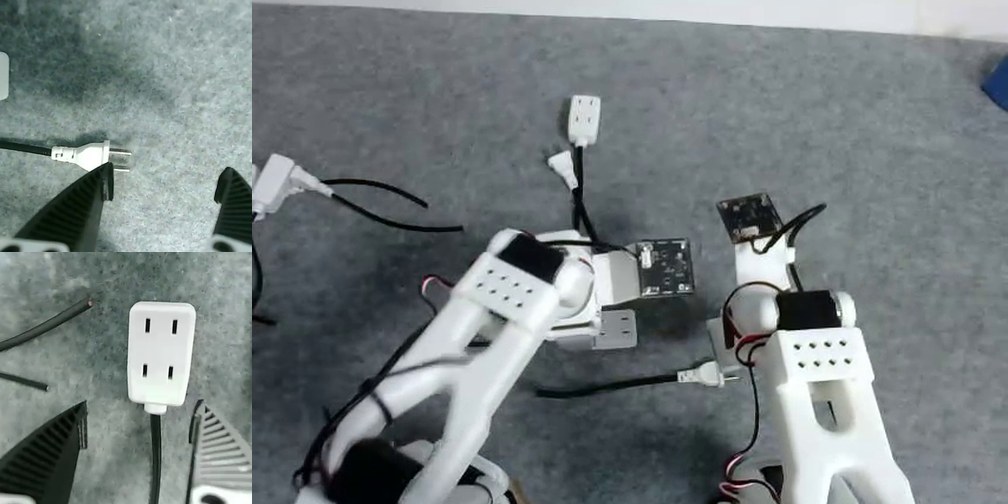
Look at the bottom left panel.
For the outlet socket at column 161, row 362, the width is 30 mm.
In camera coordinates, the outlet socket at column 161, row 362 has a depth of 138 mm.
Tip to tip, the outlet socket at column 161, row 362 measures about 48 mm.
